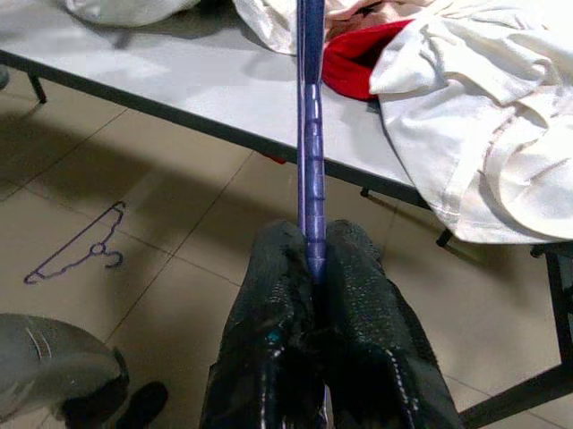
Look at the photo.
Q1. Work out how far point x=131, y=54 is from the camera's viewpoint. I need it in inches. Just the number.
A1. 13.5

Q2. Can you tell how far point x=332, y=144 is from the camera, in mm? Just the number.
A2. 288

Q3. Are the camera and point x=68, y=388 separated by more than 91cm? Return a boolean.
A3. False

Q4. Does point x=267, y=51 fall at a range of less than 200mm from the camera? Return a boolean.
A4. False

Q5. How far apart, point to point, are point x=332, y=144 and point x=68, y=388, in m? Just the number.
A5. 0.401

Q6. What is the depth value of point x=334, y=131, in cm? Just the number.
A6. 30.0

